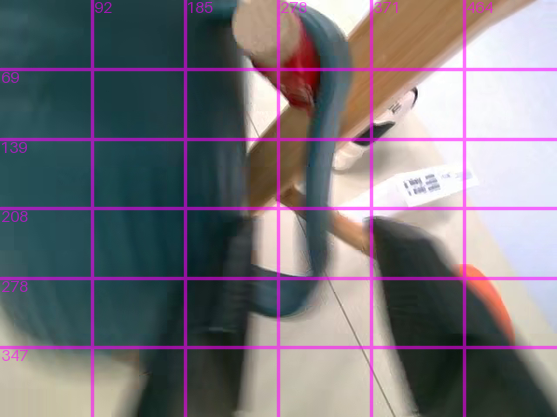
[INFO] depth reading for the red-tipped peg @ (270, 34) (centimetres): 6.0
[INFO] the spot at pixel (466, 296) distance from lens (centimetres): 6.4
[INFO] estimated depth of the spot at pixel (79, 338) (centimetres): 8.5
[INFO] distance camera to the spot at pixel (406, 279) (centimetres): 7.0
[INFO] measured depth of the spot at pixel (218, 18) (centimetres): 6.6
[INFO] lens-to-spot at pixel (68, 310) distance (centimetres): 7.8
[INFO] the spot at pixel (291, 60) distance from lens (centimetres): 6.4
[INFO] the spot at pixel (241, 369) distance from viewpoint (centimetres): 6.6
